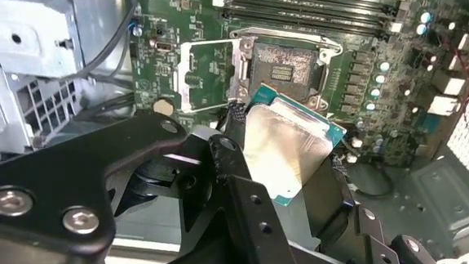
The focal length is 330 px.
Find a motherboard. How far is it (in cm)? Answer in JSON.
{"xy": [357, 45], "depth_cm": 29.1}
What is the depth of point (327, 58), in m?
0.293
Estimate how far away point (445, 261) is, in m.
0.239
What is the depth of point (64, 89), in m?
0.310
